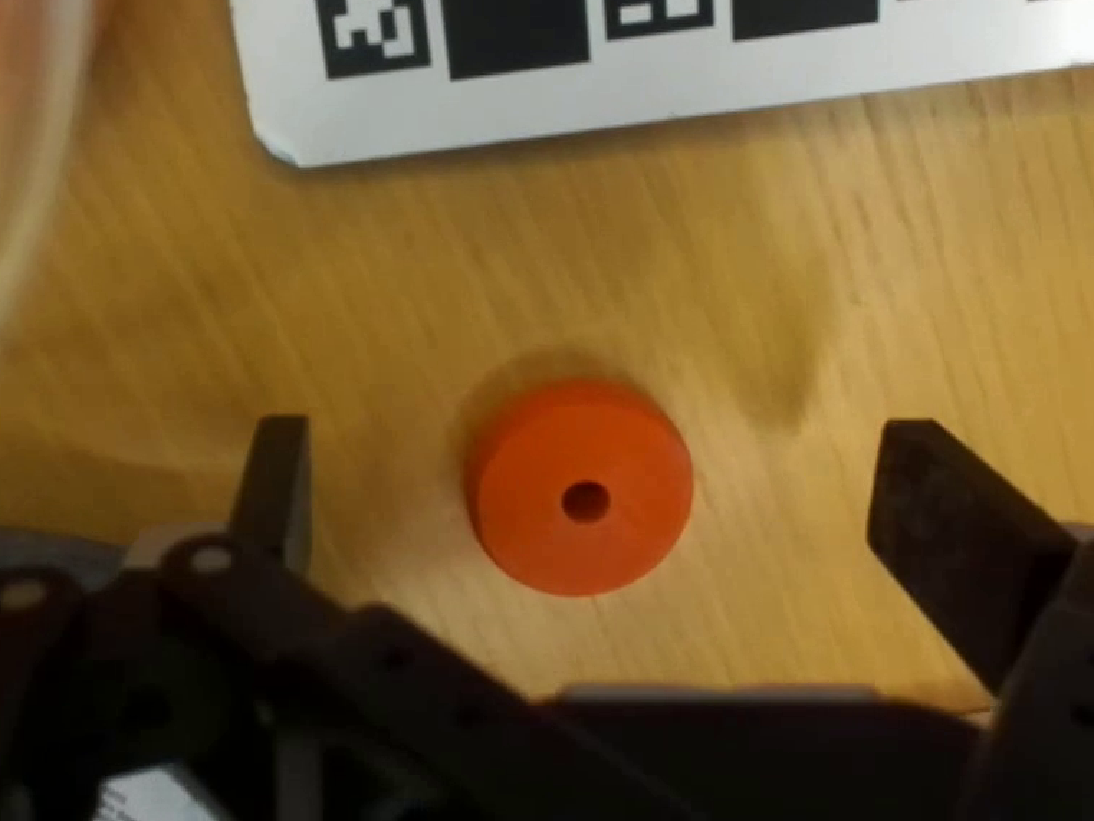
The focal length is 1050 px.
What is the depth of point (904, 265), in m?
0.172
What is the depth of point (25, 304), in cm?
17.1
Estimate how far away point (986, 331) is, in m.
0.176
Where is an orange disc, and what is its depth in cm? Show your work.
Position in the image: (581, 466)
Opposite edges: (467, 488), (692, 488)
Apparent size = 692 - 467 = 225 px
Actual size: about 3.7 cm
Depth = focal length * actual size / apparent size = 1050 * 3.7 / 225 = 17.3 cm
